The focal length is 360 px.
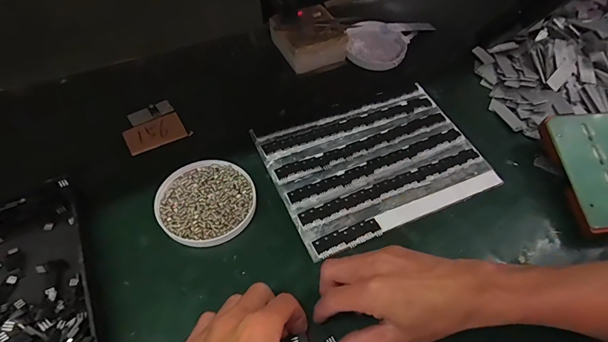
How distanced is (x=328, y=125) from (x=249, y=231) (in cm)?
16.6

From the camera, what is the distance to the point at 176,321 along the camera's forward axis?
12.92 inches

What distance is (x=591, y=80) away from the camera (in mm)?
460

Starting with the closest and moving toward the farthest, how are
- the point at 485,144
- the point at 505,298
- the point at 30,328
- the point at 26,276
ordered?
the point at 505,298 → the point at 30,328 → the point at 26,276 → the point at 485,144

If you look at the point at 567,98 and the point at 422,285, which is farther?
the point at 567,98

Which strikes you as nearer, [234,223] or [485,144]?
[234,223]

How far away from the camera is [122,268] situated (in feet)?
1.187

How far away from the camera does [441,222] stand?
0.375m

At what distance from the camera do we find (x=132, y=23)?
1.856m

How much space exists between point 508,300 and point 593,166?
0.758 feet

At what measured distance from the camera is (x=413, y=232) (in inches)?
14.47

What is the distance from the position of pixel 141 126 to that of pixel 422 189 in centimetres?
35.0

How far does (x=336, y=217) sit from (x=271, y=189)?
3.18 inches

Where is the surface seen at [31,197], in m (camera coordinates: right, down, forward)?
(-0.270, 0.028, 0.394)

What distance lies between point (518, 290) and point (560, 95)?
0.339m

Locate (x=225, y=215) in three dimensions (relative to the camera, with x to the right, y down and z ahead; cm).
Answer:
(-7.9, 4.7, 38.2)

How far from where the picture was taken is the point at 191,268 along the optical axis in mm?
359

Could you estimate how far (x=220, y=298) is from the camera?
339 millimetres

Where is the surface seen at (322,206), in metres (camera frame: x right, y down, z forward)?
(0.021, 0.039, 0.385)

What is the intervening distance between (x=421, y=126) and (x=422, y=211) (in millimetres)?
127

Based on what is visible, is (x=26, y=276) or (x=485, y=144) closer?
(x=26, y=276)

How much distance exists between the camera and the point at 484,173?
40.5 cm

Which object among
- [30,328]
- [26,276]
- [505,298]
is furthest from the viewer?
[26,276]
